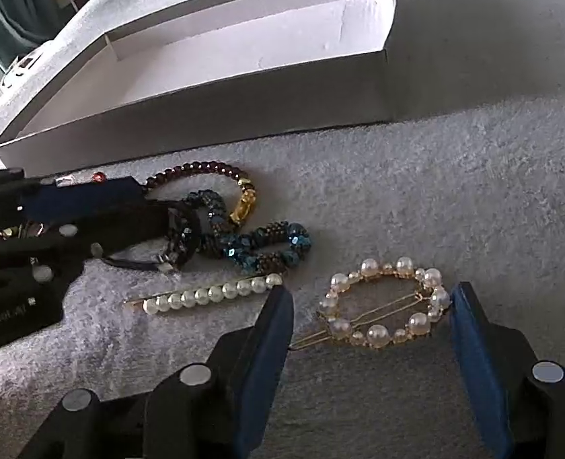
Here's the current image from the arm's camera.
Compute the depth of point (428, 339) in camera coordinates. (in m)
0.113 metres.
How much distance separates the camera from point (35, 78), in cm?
46.8 centimetres.
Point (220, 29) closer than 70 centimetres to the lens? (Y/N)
Y.
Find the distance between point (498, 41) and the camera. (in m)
0.207 metres.
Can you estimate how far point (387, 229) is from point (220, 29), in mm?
286 millimetres.
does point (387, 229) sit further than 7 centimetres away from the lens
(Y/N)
Y.
